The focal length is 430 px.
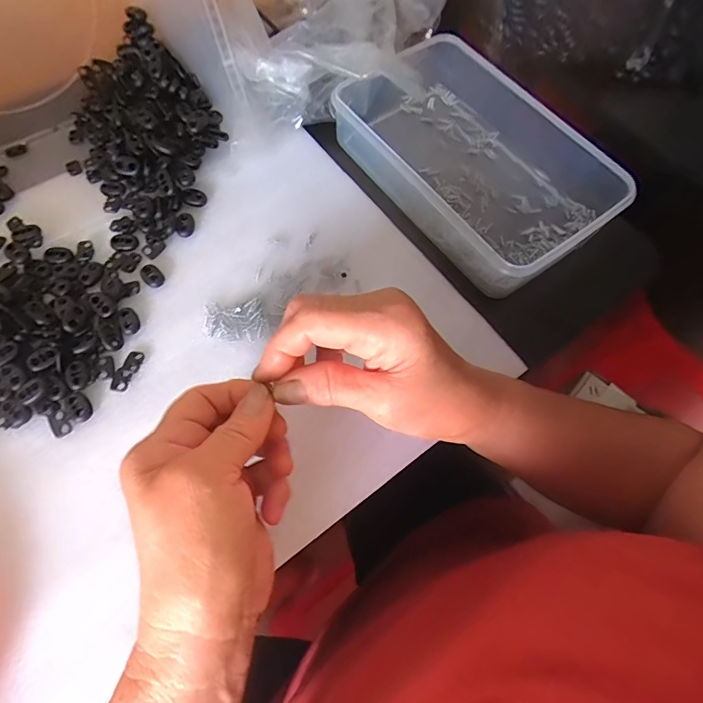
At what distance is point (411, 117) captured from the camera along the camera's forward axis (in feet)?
1.391

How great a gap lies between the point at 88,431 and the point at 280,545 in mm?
153

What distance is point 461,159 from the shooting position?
399 mm

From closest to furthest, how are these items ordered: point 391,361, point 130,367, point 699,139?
point 391,361, point 130,367, point 699,139

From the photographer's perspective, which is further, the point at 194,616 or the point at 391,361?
the point at 391,361

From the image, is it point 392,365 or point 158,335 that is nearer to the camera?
point 392,365

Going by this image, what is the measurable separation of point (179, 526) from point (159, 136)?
1.082ft

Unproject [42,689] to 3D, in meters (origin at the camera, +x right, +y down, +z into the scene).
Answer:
(-0.172, 0.188, 0.237)

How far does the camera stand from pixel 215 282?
0.335m

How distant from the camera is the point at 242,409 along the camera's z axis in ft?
0.734

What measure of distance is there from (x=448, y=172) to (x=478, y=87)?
8.6cm

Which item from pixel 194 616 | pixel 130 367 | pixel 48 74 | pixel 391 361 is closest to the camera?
pixel 194 616

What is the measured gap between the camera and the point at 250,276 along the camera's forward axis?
0.337m

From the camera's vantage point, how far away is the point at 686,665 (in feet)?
0.540

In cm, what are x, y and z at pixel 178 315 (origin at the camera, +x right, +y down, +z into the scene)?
(-13.1, -2.8, 32.4)

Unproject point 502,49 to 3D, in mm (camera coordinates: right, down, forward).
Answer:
(157, -313, 441)

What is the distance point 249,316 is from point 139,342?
0.082 m

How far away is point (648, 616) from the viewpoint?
191 millimetres

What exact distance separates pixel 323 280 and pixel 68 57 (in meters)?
0.318

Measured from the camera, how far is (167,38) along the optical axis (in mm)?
380

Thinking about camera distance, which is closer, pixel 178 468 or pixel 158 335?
pixel 178 468

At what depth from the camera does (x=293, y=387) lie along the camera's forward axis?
23.0 centimetres

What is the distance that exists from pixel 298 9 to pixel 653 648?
541 mm
